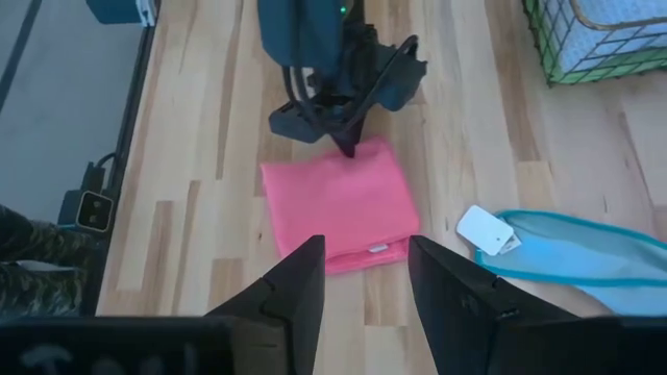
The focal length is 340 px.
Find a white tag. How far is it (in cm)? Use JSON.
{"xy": [483, 228], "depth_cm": 35.4}
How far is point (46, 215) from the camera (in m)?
1.39
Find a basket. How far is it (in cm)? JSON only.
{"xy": [600, 42], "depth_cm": 32.0}
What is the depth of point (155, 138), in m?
0.47
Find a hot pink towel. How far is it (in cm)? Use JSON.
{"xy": [339, 197], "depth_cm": 39.8}
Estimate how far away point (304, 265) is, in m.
0.08
